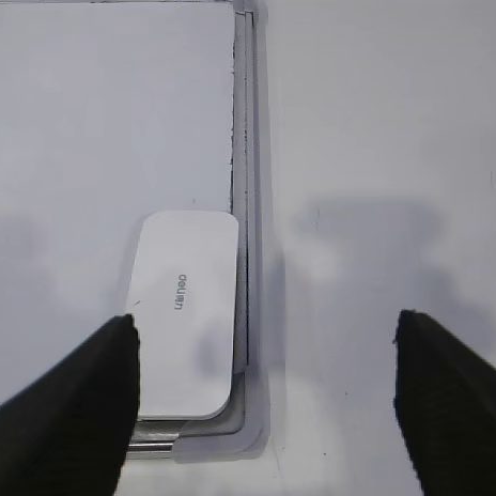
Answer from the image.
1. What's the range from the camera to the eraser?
The camera is 28.7 centimeters from the eraser.
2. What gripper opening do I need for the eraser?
Approximately 5.6 centimeters.
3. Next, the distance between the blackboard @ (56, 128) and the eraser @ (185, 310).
Around 22.4 centimeters, point to point.
